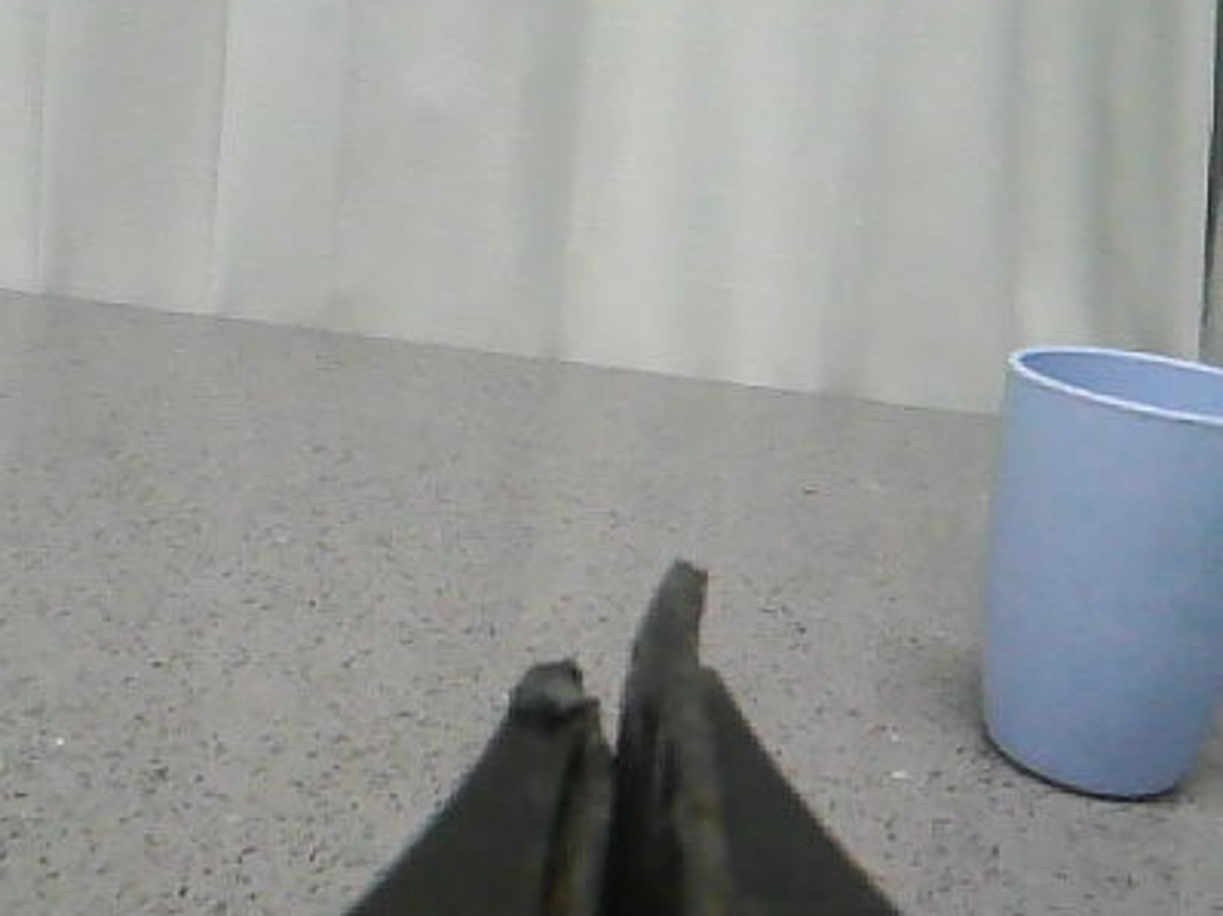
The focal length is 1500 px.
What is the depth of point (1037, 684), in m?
0.391
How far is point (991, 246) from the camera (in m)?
0.784
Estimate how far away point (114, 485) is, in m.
0.529
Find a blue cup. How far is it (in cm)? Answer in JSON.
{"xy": [1147, 482], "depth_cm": 35.9}
